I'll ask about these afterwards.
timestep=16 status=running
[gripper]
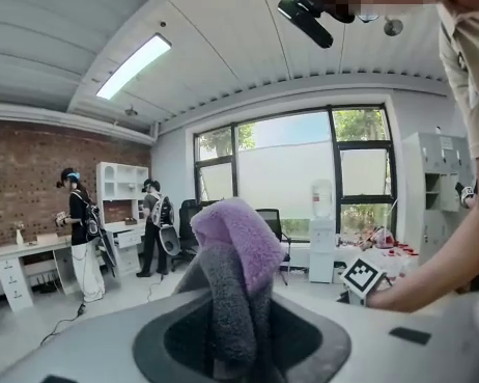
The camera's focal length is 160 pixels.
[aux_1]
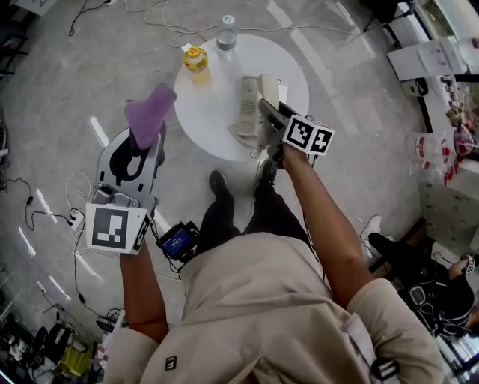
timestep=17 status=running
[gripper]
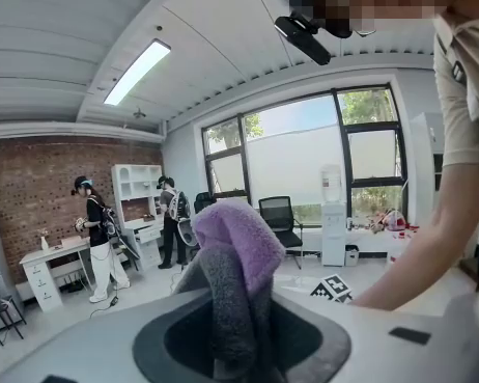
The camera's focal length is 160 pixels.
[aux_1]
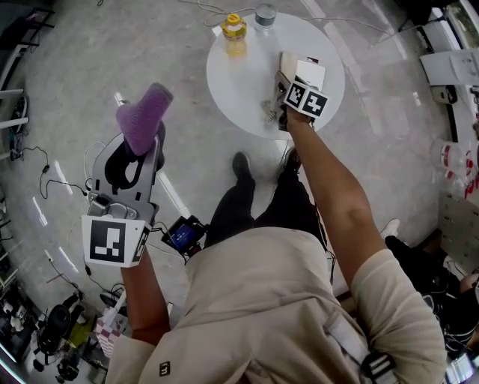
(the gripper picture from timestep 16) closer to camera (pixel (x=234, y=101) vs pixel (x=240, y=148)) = Pixel (x=234, y=101)
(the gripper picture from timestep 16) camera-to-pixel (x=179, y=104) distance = 2.64 m
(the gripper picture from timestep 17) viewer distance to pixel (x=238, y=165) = 3.11 m
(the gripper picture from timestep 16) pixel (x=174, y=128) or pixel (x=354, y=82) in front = Pixel (x=354, y=82)
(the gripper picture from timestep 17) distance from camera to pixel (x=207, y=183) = 3.41 m
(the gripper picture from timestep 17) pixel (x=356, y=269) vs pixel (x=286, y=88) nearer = Pixel (x=356, y=269)
